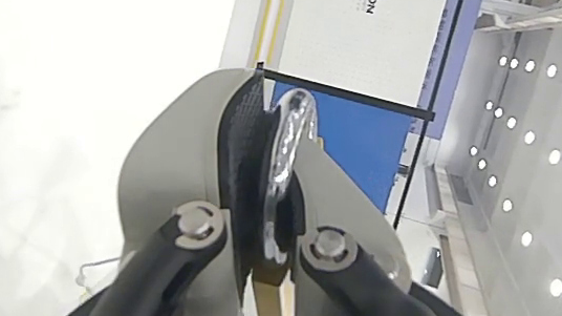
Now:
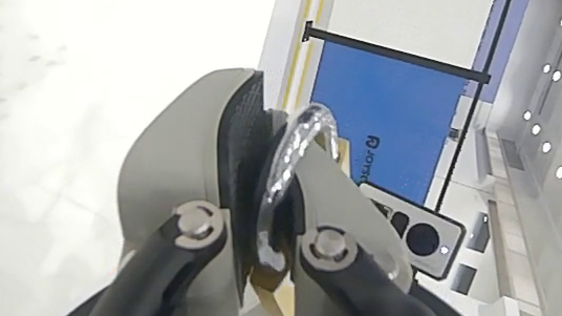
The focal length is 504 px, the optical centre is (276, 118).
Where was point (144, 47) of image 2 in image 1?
[96, 91]
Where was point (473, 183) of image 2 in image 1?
[424, 218]
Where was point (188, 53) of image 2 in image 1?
[139, 95]
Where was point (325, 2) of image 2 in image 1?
[275, 45]
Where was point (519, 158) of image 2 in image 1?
[467, 192]
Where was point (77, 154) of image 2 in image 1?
[29, 195]
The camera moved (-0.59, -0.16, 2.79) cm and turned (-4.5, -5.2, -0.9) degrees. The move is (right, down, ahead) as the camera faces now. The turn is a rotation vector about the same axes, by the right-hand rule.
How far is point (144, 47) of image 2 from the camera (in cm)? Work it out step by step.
In image 1: (96, 91)
Lens distortion: small
Without the rotation = (96, 91) rotated by (4.5, 5.2, 0.9) degrees = (146, 50)
Disparity in y = 50 − 47 = 3 px, too small to triangulate
Depth ≈ 41.8 cm
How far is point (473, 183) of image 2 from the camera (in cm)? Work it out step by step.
In image 1: (424, 218)
Lens distortion: small
Without the rotation = (424, 218) rotated by (4.5, 5.2, 0.9) degrees = (472, 183)
Disparity in x = 472 − 473 = -1 px, too small to triangulate
Depth ≈ 824.6 cm
